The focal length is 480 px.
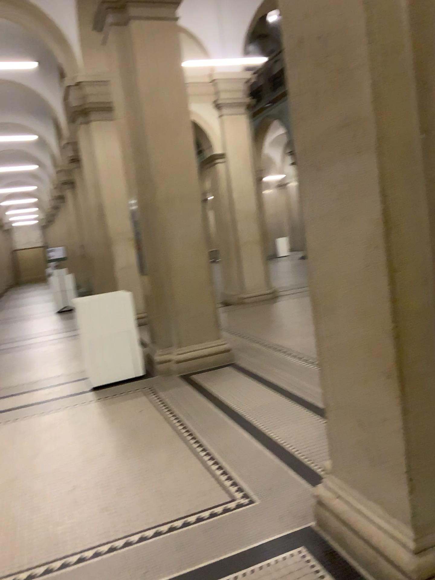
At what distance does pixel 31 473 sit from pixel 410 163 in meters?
3.17

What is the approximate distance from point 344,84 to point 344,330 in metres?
0.97

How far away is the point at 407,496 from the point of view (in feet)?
6.07

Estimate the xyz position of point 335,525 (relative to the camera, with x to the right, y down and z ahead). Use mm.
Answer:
(542, 1100, 2232)

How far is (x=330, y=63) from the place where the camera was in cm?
184

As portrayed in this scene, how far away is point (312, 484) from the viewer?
282 cm

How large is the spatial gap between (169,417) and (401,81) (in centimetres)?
325

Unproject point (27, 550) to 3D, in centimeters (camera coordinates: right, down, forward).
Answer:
(-100, 138, 253)

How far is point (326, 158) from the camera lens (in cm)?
195

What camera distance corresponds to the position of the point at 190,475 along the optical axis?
3.10m

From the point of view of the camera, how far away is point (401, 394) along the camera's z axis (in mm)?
1810

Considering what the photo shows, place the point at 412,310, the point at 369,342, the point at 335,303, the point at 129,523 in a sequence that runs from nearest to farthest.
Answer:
the point at 412,310, the point at 369,342, the point at 335,303, the point at 129,523

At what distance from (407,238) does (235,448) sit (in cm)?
218

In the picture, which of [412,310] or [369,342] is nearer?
[412,310]

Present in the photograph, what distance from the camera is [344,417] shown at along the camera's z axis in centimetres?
214

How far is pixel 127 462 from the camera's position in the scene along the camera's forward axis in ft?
11.2

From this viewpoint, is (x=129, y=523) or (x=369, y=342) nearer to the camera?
(x=369, y=342)

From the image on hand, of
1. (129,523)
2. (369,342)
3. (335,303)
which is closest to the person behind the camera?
(369,342)

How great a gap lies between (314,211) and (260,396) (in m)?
2.65

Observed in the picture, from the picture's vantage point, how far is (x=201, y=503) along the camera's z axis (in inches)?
109

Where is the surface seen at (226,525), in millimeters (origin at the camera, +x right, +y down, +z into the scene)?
(43, 1242, 2520)

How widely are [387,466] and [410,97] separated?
1.41 meters
